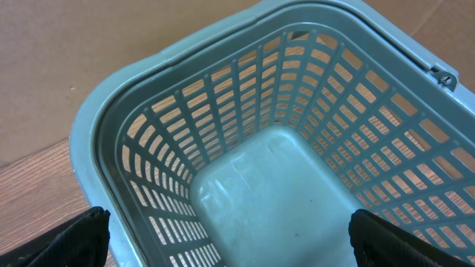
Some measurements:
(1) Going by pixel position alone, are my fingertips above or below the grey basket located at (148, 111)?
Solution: The fingertips appear below the grey basket located at (148, 111) in the picture.
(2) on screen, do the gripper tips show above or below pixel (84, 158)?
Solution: The gripper tips appear below pixel (84, 158) in the image.
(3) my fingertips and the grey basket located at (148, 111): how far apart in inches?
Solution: The Euclidean distance from the gripper fingertips to the grey basket located at (148, 111) is 7.0 inches.
